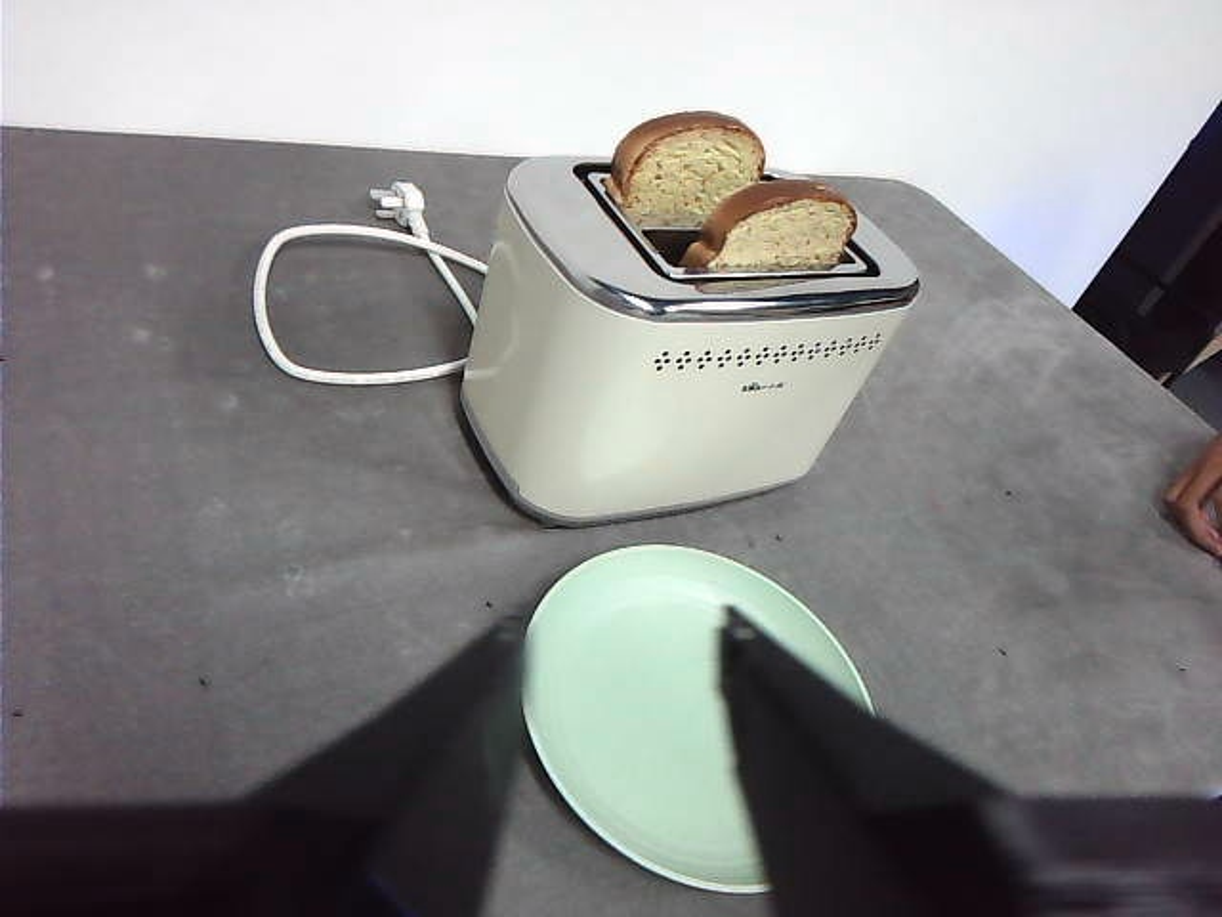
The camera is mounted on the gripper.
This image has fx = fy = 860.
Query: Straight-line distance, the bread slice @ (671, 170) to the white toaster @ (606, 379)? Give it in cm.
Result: 13.6
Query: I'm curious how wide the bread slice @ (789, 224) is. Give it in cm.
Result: 4.9
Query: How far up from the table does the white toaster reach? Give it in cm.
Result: 18.3
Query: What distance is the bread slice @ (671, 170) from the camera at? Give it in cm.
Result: 49.3
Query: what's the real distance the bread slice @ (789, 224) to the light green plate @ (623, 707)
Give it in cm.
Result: 27.0
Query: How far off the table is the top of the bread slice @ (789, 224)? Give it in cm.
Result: 22.6
